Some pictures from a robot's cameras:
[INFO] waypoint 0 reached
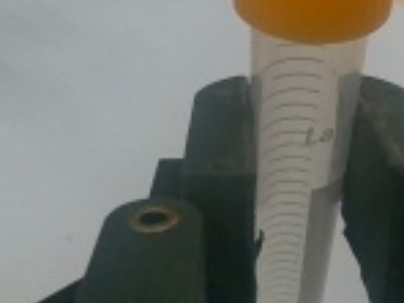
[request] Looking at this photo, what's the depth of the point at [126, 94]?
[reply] The point at [126, 94] sits about 35.7 cm away.
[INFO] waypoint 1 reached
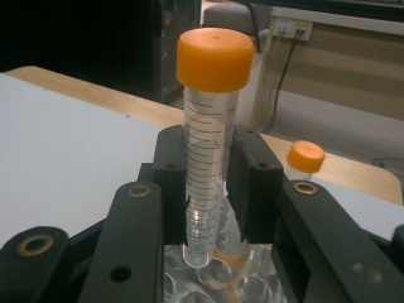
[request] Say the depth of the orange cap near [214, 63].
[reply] Roughly 6.2 cm from the viewpoint.
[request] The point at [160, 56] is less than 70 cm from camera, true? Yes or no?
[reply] No
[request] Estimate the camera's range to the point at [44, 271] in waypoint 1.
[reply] I'd say 4.8 cm.
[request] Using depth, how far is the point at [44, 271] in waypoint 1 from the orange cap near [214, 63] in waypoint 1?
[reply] 5.4 cm or so.
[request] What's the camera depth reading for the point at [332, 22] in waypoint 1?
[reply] Approximately 122.0 cm.
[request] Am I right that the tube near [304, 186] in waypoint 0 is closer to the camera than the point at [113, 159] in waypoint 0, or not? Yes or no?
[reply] Yes
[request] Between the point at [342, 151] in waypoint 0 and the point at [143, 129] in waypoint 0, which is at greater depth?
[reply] It would be the point at [143, 129] in waypoint 0.
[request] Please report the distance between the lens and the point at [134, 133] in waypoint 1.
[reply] The depth is 40.5 cm.
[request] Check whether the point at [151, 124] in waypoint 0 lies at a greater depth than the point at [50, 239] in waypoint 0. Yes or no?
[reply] Yes
